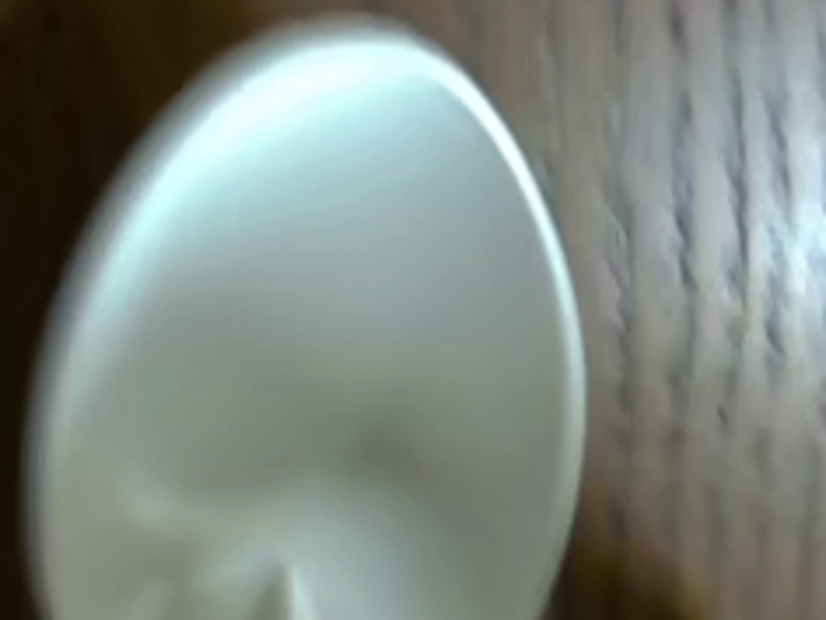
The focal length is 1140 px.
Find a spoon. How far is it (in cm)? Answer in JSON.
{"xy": [306, 404], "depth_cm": 7.9}
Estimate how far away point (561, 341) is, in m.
0.08
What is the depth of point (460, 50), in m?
0.08
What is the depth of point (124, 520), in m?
0.08
